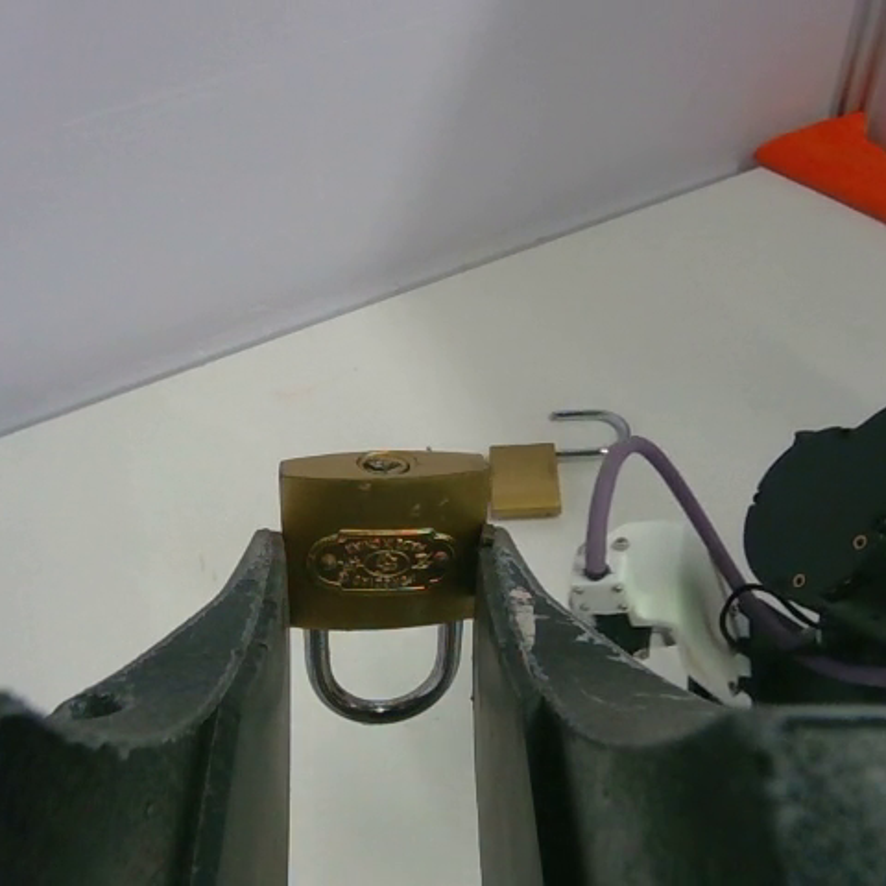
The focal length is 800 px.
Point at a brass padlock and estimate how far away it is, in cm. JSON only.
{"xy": [379, 508], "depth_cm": 13.5}
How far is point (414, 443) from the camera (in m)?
0.654
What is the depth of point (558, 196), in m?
0.848
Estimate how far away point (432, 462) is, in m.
0.142
